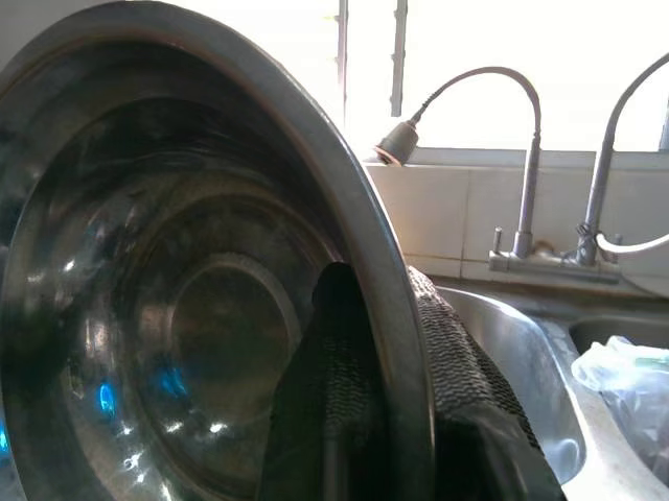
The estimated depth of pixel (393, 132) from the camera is 508 millimeters.
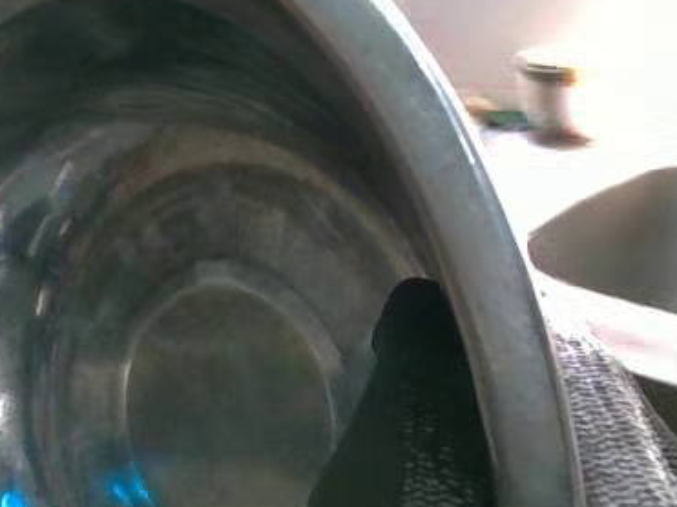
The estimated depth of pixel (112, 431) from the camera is 147 millimeters.
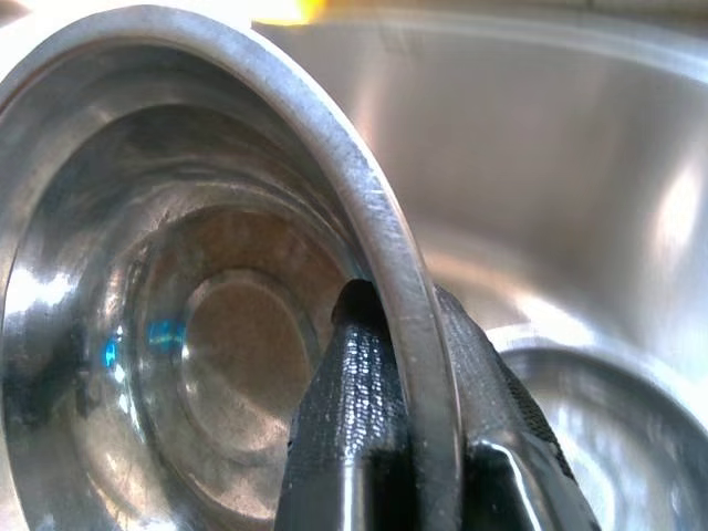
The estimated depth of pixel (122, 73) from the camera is 94 millimeters.
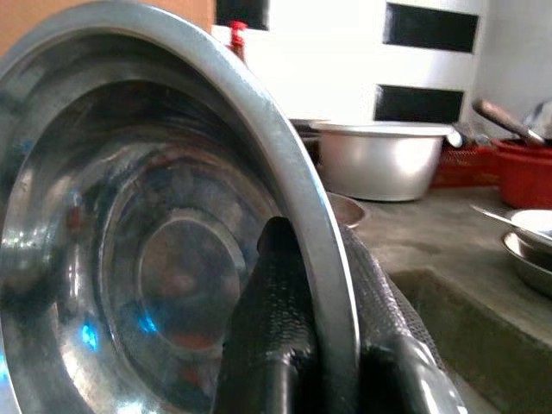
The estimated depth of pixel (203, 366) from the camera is 124 millimeters.
